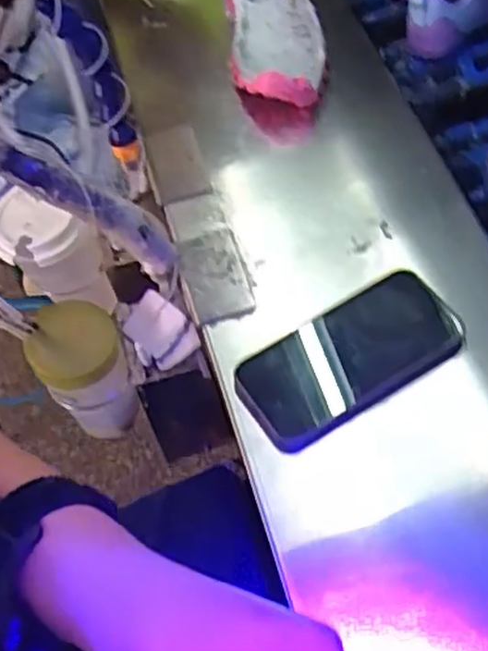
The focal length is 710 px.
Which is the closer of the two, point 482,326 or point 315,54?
point 482,326

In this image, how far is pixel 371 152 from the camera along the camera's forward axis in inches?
26.66

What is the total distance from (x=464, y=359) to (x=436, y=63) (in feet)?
1.272

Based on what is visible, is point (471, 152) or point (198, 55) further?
point (198, 55)

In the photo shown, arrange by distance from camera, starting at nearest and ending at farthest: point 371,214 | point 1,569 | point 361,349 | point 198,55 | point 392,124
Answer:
point 1,569
point 361,349
point 371,214
point 392,124
point 198,55

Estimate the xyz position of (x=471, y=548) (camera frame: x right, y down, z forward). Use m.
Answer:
(0.198, 0.194, 0.594)

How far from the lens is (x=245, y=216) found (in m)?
0.646

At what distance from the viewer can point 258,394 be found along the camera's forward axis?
50.8 cm

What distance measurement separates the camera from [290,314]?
1.835 ft

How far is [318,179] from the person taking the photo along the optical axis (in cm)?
66.7

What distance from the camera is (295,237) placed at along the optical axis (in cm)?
61.6

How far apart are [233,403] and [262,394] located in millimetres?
27

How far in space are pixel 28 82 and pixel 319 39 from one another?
357 millimetres

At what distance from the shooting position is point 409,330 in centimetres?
51.8

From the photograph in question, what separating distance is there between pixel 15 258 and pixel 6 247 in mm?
13

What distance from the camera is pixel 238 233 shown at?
629mm

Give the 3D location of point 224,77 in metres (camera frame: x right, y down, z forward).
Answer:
(-0.018, -0.251, 0.766)

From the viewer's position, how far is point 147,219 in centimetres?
57.5

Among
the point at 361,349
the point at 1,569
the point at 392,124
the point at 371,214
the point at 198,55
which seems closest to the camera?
the point at 1,569

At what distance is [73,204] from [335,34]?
0.389 metres

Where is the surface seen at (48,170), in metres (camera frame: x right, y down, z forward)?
(-0.132, -0.103, 0.511)

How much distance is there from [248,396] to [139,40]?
550 millimetres

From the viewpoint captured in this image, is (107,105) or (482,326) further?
(107,105)
